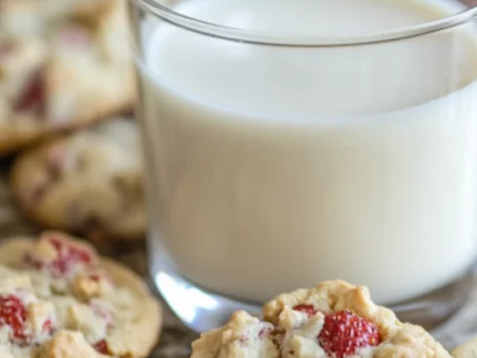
- The glass base, length end to end?
- 67 millimetres
